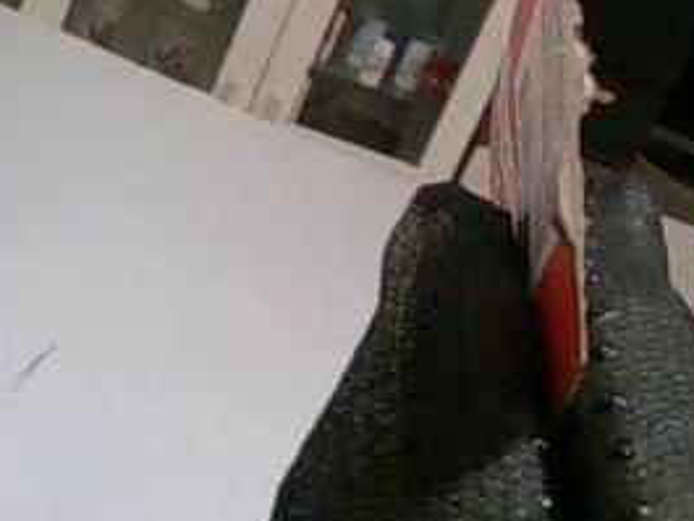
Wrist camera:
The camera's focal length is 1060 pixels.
depth of point (53, 297)
No need to be exact. -> around 0.41 m
depth of point (566, 433)
No need to be exact. -> around 0.07 m
depth of point (587, 480)
No need to be exact. -> around 0.06 m
depth of point (509, 234)
No need to be exact. -> around 0.08 m
